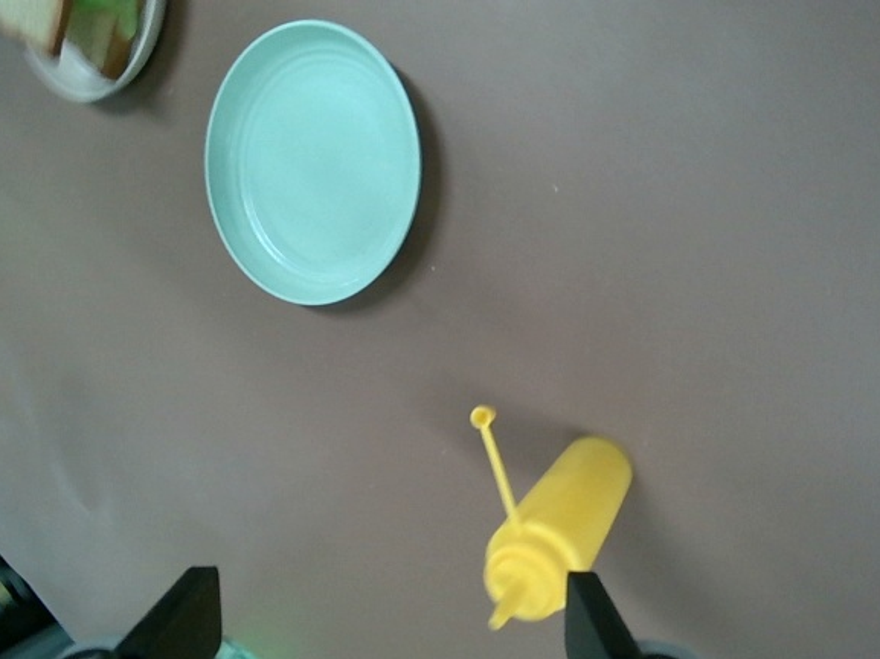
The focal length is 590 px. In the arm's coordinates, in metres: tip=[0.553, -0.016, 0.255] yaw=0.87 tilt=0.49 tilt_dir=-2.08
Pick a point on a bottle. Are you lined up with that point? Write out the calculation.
Bottle: pixel (565, 519)
Going straight down, the gripper lands at: (598, 386)
Error right in the image ≈ 0.012 m, ignoring height (the point only appears left of the landing spot because of the viewpoint)
Error up in the image ≈ -0.039 m
Image right, in the arm's axes = (cos(yaw), sin(yaw)) = (cos(0.87), sin(0.87)) = (0.645, 0.764)
Image up, in the arm's axes = (-sin(yaw), cos(yaw)) = (-0.764, 0.645)
Move = error right · image right + error up · image up = 0.012 · (0.645, 0.764) + (-0.039) · (-0.764, 0.645) = (0.038, -0.016) m
Goal = tip + move = (0.553, -0.016) + (0.038, -0.016) = (0.591, -0.032) m
Distance to move = √(0.038² + (-0.016)²) = 0.041 m
Lined up (within 0.02 m)? 0.041 ≥ 0.02, so no
